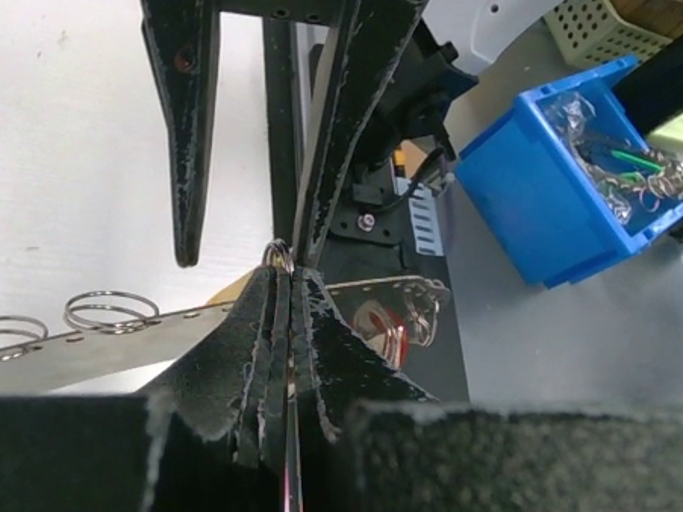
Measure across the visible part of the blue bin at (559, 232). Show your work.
Real size ≈ 15.0 cm
Edges: (527, 91), (637, 252)
Size in pixels = sqrt((637 - 527)^2 + (252 - 91)^2) = 195 px
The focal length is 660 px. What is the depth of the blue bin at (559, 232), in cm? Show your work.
Depth = focal length * real size / size in pixels = 660 * 15.0 / 195 = 50.8 cm
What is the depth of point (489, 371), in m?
0.531
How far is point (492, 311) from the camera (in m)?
0.564
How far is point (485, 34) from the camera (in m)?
0.459
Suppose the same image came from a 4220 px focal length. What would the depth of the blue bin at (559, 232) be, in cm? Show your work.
Depth = focal length * real size / size in pixels = 4220 * 15.0 / 195 = 324.6 cm
